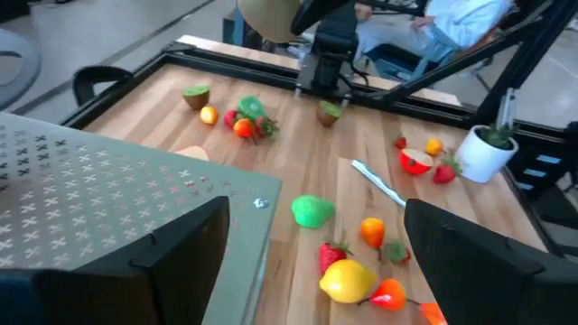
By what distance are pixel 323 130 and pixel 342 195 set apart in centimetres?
16.7

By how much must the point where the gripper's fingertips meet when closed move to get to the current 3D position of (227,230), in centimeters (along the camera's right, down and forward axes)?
(-3.3, 0.5, -0.4)

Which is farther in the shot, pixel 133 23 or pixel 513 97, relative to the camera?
pixel 133 23

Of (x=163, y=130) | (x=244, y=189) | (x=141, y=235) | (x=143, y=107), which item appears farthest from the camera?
(x=143, y=107)

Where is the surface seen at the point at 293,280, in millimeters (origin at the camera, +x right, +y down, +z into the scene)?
(3, 129, 326)

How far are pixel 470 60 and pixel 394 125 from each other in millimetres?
186

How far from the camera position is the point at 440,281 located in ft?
0.283

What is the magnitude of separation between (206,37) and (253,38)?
1418 millimetres

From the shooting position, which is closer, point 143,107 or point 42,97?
point 143,107

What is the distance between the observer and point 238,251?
17.4 centimetres

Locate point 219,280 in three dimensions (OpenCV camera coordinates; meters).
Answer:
(-0.039, 0.063, 0.159)

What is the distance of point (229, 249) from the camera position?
0.570ft

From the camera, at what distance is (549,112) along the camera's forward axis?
2.748 meters

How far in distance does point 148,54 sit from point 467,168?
9.242ft

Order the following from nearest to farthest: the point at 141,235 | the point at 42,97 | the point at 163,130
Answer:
the point at 141,235, the point at 163,130, the point at 42,97

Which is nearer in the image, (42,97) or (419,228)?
(419,228)

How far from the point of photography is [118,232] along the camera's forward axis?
6.74 inches

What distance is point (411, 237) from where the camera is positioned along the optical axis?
10.4 cm

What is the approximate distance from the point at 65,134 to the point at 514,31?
2.249ft

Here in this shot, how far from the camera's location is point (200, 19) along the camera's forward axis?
3.497m

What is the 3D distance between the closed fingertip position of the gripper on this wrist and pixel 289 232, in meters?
0.273

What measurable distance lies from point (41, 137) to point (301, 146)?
0.361m

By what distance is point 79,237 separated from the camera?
165mm

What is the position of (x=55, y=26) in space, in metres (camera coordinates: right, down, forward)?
(-2.251, -1.322, 2.765)

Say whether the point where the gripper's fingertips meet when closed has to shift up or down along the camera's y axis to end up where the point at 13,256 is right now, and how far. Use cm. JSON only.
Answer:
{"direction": "down", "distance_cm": 2.9}

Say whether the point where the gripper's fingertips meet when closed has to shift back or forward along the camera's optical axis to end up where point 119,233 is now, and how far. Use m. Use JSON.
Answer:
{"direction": "forward", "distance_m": 0.061}

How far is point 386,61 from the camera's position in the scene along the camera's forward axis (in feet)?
6.867
